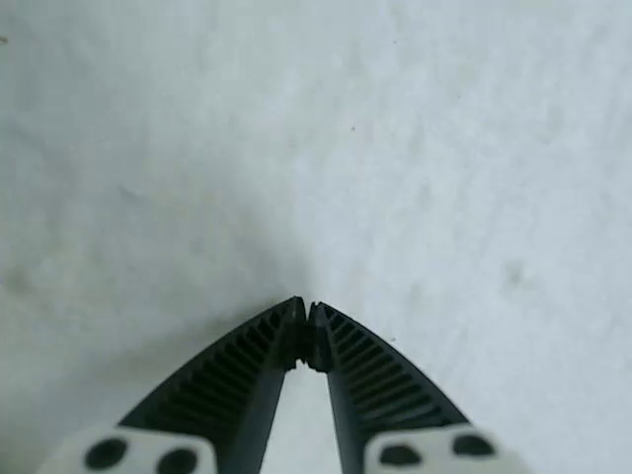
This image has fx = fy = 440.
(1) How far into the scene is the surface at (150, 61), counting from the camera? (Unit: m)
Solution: 0.117 m
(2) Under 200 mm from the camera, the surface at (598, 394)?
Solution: yes
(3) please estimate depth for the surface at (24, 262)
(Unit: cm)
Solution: 11.5 cm
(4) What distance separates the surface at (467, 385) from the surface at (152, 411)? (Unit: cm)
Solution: 10.1 cm
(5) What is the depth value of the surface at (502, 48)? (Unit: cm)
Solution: 13.7 cm
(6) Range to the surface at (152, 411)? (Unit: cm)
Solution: 8.6 cm
